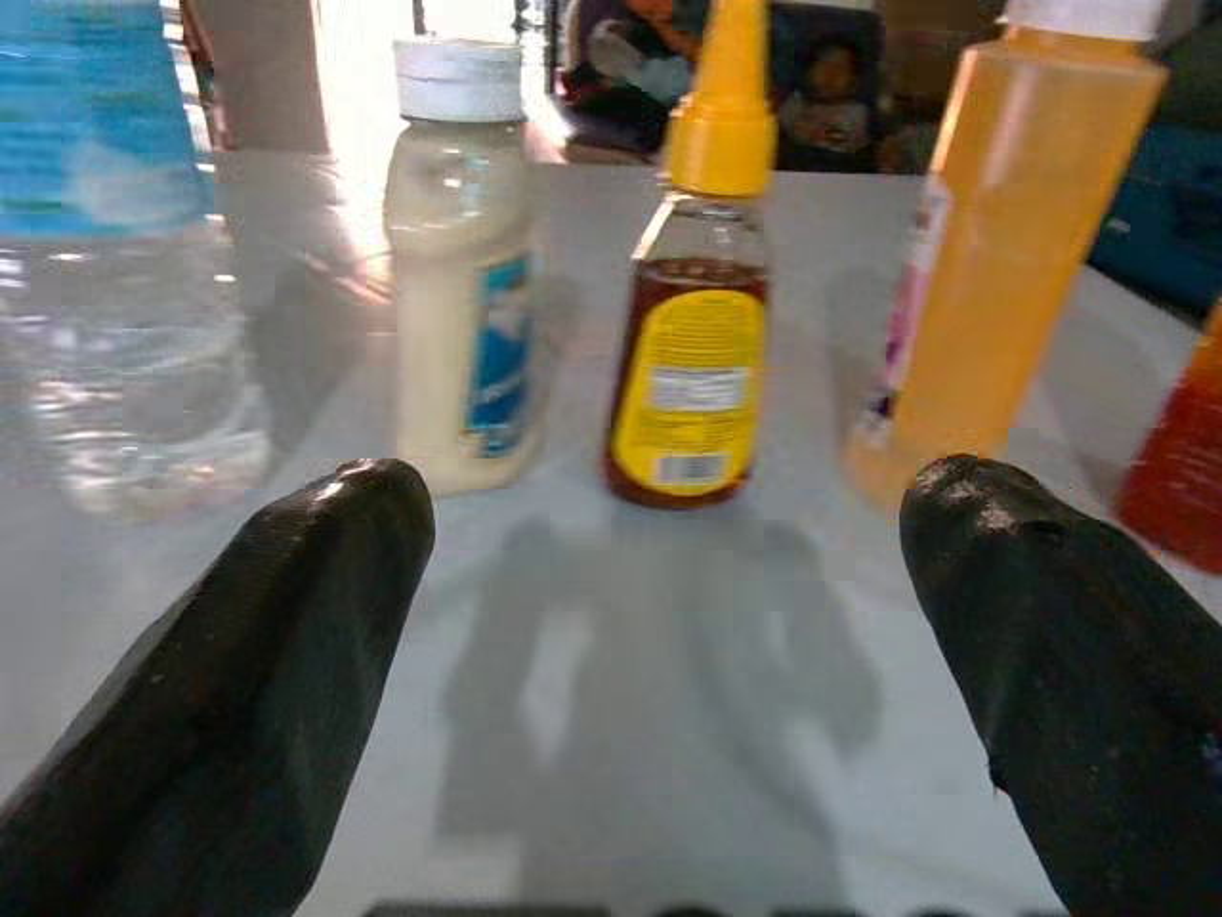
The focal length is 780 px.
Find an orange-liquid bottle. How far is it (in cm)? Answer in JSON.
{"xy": [1054, 100], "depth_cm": 20.7}
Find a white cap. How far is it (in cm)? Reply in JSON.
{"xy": [451, 81], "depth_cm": 20.4}
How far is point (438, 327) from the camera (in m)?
0.23
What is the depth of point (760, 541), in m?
0.26
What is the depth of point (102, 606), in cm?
21.6
